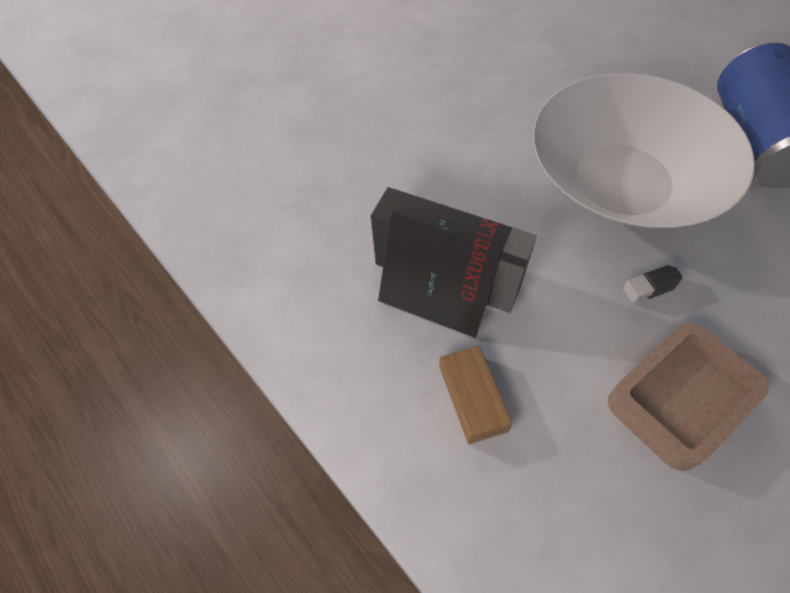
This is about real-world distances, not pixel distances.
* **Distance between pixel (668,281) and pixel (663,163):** 137mm
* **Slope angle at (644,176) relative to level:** 0 degrees
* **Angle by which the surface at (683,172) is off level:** 38 degrees
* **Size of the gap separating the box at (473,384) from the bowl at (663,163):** 137mm
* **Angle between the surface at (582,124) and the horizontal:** 40 degrees
